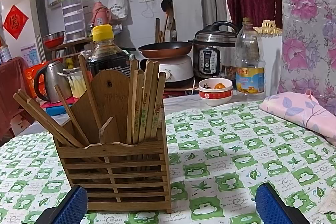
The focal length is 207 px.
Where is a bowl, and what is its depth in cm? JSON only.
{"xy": [215, 90], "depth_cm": 63.5}
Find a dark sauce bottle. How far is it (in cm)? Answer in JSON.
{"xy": [107, 54], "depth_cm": 28.2}
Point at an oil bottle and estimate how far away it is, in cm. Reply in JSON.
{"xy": [250, 64], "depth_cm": 65.7}
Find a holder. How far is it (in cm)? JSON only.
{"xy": [117, 175], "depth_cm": 25.3}
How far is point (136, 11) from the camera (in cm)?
207.7
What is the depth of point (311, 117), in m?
0.408
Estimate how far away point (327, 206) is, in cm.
22.1
